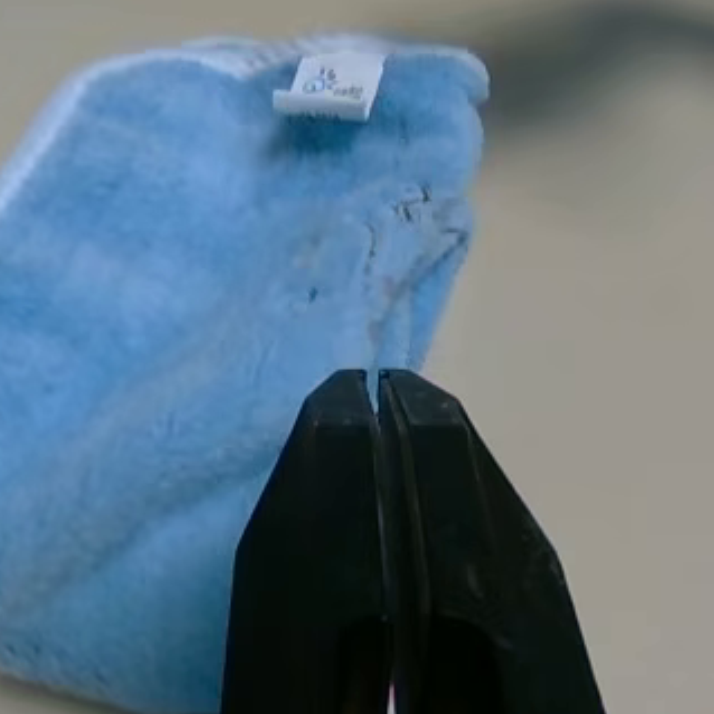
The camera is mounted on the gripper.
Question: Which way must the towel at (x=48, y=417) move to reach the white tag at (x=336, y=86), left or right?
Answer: right

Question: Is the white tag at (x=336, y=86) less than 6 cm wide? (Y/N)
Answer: Y

